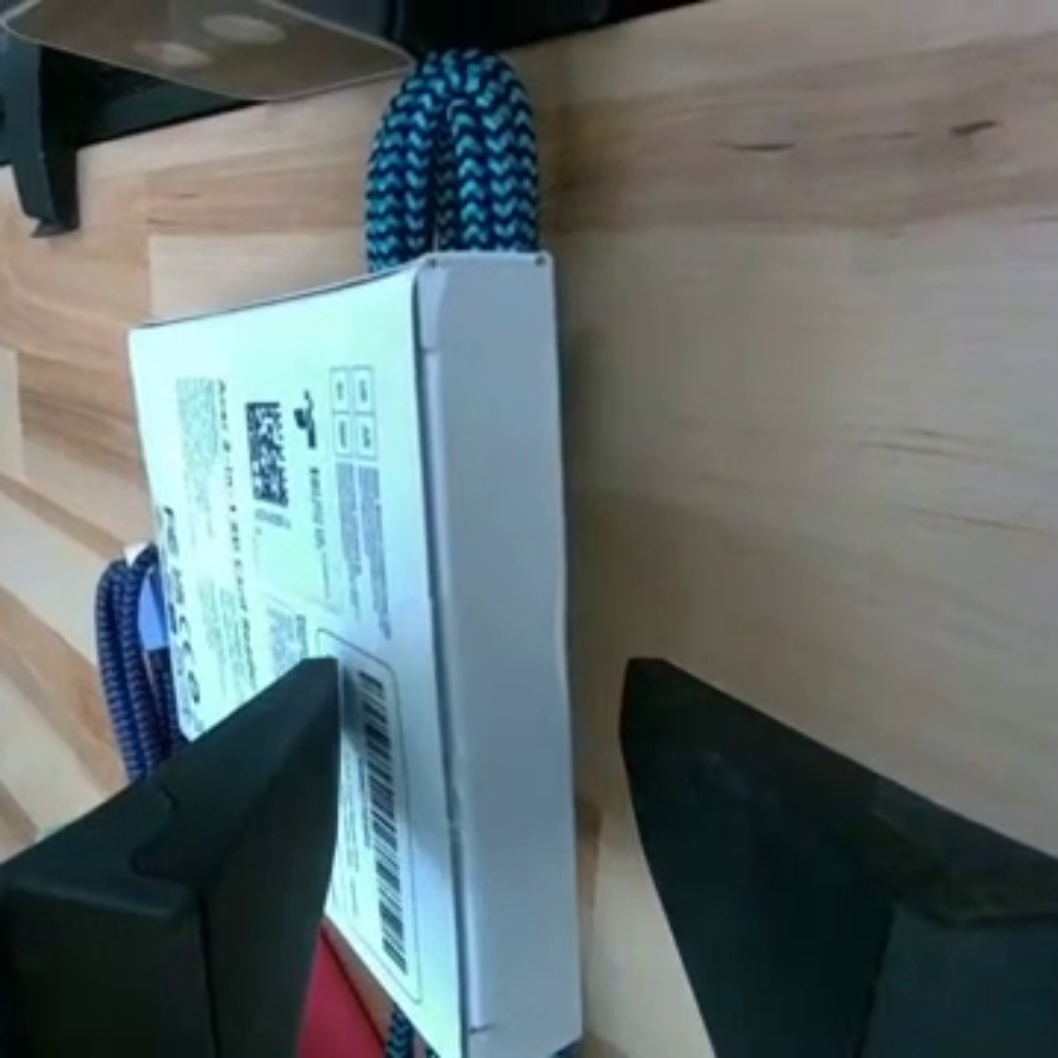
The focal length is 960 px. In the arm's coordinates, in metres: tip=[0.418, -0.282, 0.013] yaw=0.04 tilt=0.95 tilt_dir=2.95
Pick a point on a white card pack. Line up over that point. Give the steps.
White card pack: pixel (465, 880)
Going straight down, the gripper lands at: (488, 705)
Error right in the picture ≈ 0.010 m, ignoring height (the point only appears left of the landing spot because of the viewpoint)
Error up in the picture ≈ -0.013 m
Picture right, in the arm's axes = (cos(yaw), sin(yaw)) = (cos(0.04), sin(0.04)) = (0.999, 0.040)
Picture up, in the arm's axes = (-sin(yaw), cos(yaw)) = (-0.040, 0.999)
Move = error right * picture right + error up * picture up = 0.010 * (0.999, 0.040) + (-0.013) * (-0.040, 0.999) = (0.011, -0.013) m
New position = tip + move = (0.418, -0.282) + (0.011, -0.013) = (0.429, -0.295) m
Length of the move = sqrt(0.011^2 + (-0.013)^2) = 0.017 m
Lined up already (within 0.02 m)? 0.017 < 0.02, so yes
